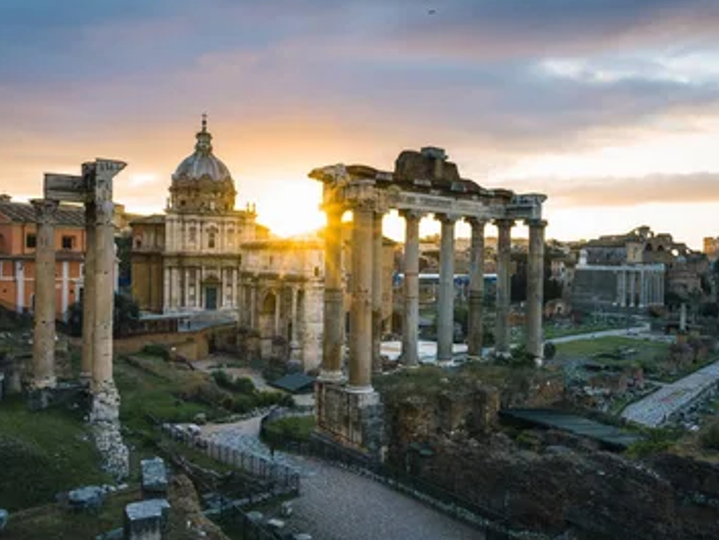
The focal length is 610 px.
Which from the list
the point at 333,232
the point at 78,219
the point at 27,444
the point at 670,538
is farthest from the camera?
the point at 78,219

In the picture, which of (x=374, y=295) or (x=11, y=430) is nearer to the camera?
(x=11, y=430)

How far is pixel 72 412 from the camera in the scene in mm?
19544

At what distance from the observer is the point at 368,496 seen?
15041 millimetres

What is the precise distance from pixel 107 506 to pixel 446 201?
14.3 metres

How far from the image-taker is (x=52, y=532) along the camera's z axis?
10.4m

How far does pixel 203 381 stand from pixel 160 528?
22604mm

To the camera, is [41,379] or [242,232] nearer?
[41,379]

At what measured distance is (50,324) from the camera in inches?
806

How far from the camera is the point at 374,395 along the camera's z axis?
17.8m

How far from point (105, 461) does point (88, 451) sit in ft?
2.57

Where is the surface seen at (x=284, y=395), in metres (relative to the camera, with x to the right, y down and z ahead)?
(-3.64, 6.33, 30.89)

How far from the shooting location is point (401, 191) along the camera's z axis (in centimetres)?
2049

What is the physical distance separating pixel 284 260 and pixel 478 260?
21.4 m

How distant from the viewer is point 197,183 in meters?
55.9

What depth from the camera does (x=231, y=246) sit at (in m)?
55.2

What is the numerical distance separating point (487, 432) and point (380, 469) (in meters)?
3.69

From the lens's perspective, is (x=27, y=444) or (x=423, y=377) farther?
(x=423, y=377)

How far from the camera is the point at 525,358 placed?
22965 mm

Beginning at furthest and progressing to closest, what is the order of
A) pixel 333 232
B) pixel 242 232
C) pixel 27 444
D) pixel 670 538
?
pixel 242 232 > pixel 333 232 > pixel 27 444 > pixel 670 538

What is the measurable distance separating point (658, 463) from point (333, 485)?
26.1 feet

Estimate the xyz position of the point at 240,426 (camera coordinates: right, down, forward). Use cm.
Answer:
(-462, 617, 2437)

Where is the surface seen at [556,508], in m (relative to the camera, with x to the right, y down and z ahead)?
(4.37, 5.26, 13.00)
